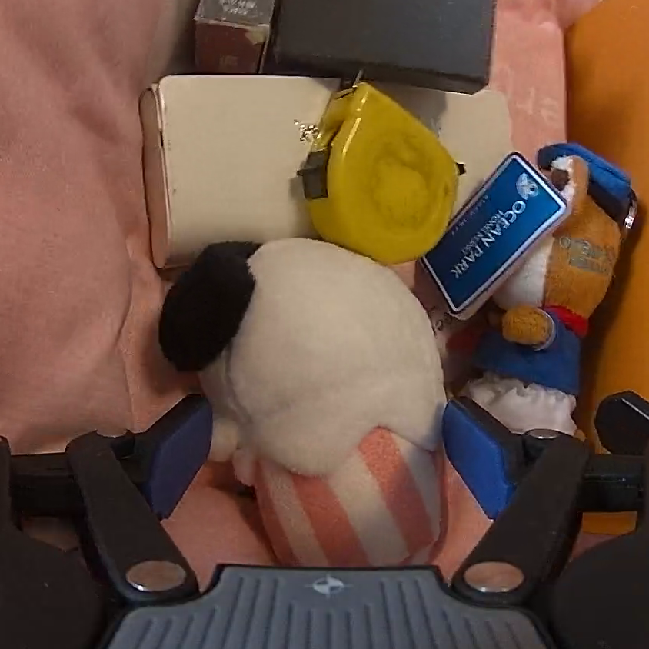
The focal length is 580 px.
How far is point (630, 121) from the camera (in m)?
0.252
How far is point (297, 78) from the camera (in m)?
0.187
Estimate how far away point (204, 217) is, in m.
0.173
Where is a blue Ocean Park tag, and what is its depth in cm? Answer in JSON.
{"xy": [514, 208], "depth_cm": 20.9}
